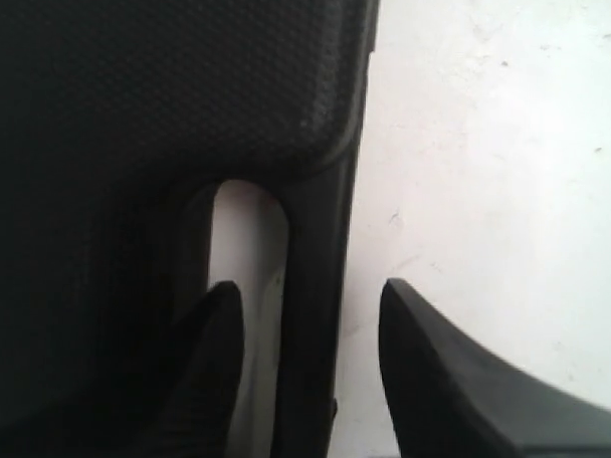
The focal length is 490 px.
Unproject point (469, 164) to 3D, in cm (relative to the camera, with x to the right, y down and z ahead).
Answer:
(4.6, -1.8, 13.8)

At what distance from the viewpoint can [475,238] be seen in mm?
142

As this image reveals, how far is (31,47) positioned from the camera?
0.276 feet

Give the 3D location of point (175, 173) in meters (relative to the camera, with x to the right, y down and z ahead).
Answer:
(-0.023, -0.010, 0.089)

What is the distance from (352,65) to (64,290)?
0.066m

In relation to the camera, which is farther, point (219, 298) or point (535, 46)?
point (535, 46)

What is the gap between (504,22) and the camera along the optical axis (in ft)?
0.426

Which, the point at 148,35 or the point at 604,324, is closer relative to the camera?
the point at 148,35

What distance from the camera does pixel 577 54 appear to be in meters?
0.131

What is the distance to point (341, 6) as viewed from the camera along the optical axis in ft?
0.265

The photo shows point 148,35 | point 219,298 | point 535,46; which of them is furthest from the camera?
point 535,46

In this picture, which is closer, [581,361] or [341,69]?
[341,69]

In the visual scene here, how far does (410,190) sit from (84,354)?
91 millimetres

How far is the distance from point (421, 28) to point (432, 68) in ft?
0.036

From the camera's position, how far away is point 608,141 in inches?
5.32

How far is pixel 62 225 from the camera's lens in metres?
0.090

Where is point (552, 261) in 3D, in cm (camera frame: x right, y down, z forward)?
(7.0, 0.9, 14.3)

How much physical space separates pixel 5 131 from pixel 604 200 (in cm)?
14.5

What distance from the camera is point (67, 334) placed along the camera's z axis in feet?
0.308

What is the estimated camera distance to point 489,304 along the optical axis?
146 mm

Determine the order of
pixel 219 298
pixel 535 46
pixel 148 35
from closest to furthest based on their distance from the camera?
pixel 148 35
pixel 219 298
pixel 535 46

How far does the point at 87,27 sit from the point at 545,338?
141mm

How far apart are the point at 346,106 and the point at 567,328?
105 millimetres
